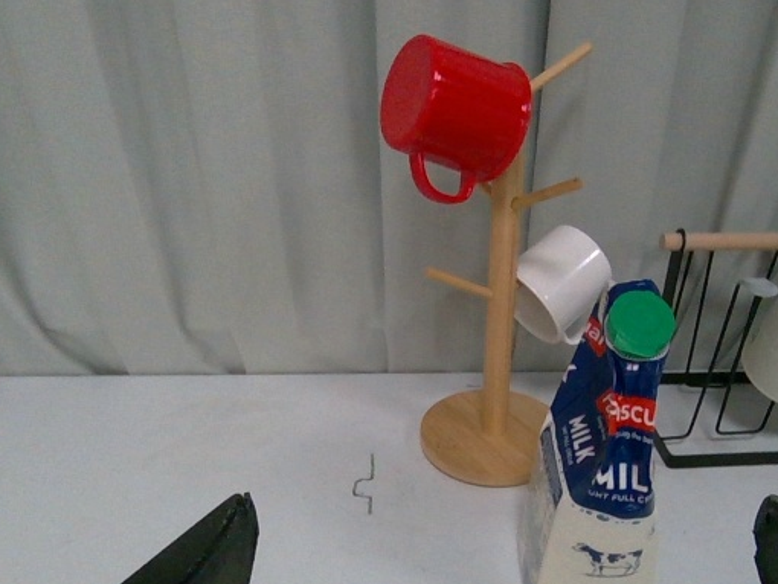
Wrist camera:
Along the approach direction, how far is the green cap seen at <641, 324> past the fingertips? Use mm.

Still 169 millimeters.

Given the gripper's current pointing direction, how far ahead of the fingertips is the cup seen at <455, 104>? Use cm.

Roughly 28.6 centimeters.

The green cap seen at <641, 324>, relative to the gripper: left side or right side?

I'd say right.

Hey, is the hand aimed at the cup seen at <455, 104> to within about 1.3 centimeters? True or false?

false

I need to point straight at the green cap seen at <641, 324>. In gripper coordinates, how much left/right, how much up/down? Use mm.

Move 82 millimeters right and 48 millimeters down.

